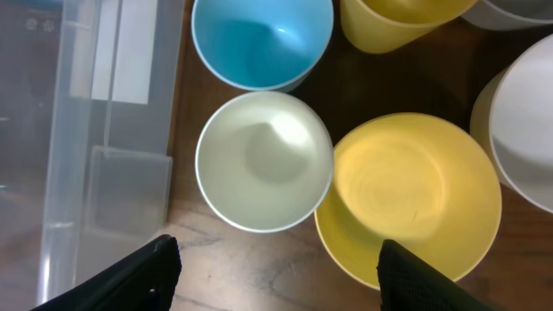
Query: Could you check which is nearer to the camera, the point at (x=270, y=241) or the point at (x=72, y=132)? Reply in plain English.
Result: In this photo, of the point at (x=270, y=241) and the point at (x=72, y=132), the one closer to the camera is the point at (x=72, y=132).
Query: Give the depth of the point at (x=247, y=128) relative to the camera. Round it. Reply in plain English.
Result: The point at (x=247, y=128) appears at a camera distance of 22 centimeters.
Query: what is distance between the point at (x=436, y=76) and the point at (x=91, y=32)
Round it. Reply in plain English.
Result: The actual distance between the point at (x=436, y=76) and the point at (x=91, y=32) is close to 23 centimeters.
